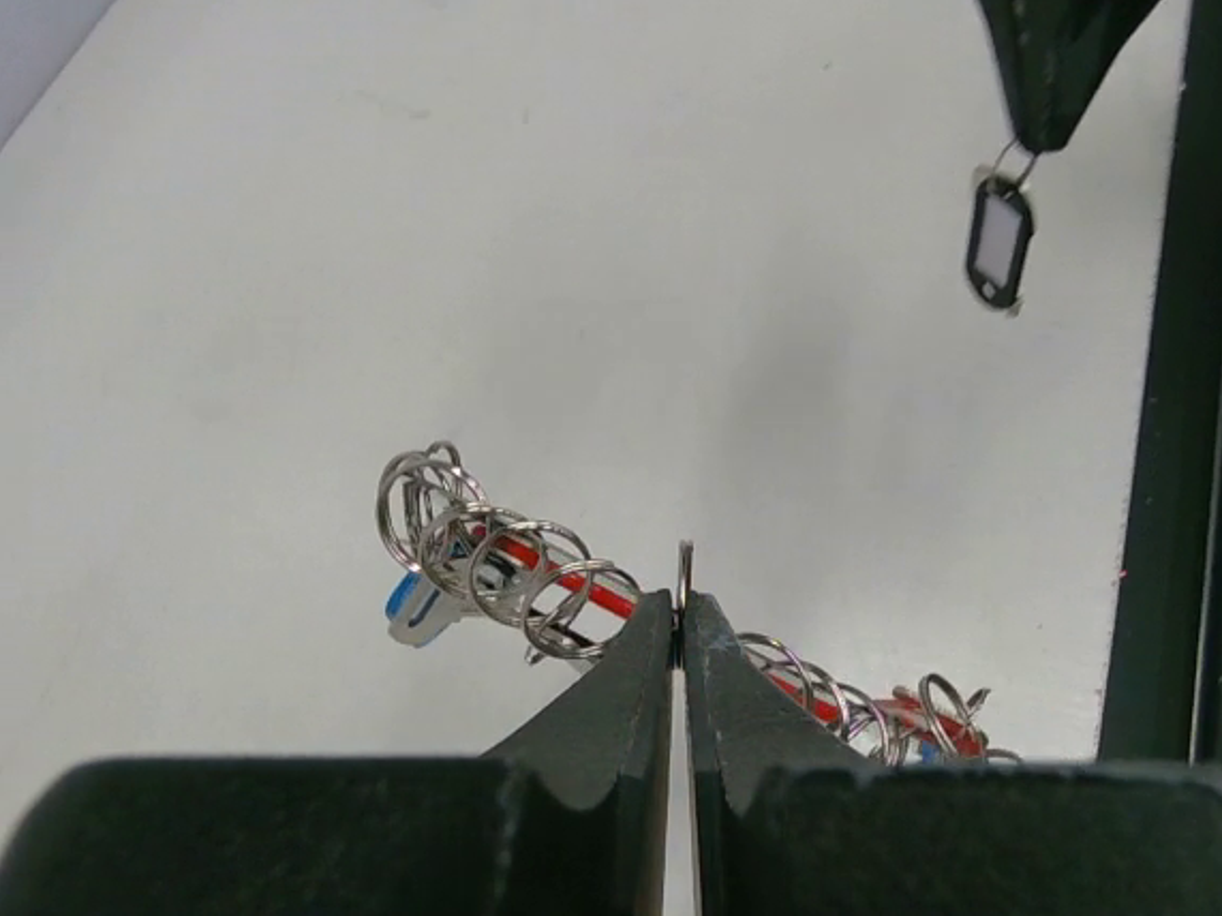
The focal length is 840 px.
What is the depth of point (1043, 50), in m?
0.196
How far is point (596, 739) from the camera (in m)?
0.083
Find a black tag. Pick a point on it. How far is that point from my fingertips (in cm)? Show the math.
Where the fingertips would meet: pixel (678, 611), depth ≈ 14.9 cm
Black tag: pixel (1004, 221), depth ≈ 24.1 cm
Ahead = object depth - fingertip depth = 24.1 - 14.9 = 9.2 cm
Right of the fingertips ≈ 9.3 cm
Down from the fingertips ≈ -10.2 cm
Total distance = sqrt(ahead^2 + right^2 + down^2) = sqrt(9.2^2 + 9.3^2 + (-10.2)^2) = 16.6 cm
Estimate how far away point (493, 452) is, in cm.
39.7
